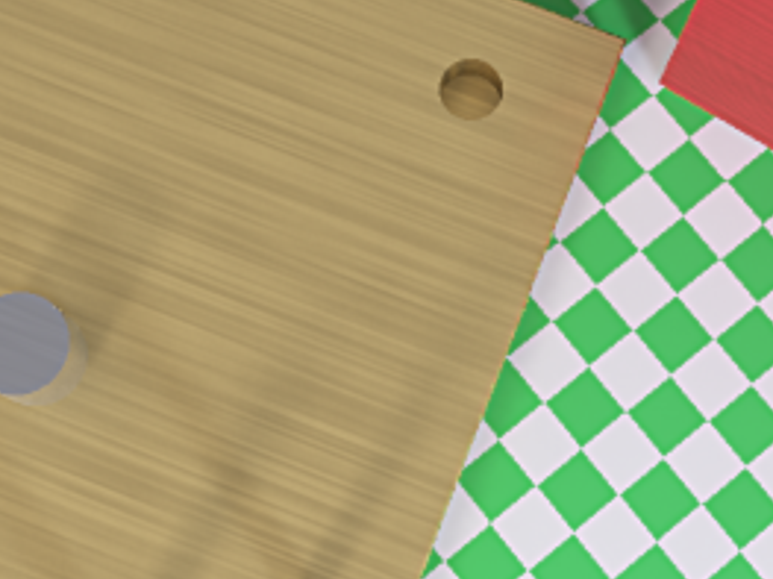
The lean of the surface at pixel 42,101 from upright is 90 degrees.
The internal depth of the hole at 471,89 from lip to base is 10 mm.
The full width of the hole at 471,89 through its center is 11 mm.
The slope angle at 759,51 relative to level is 90 degrees.
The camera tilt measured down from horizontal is 81 degrees.
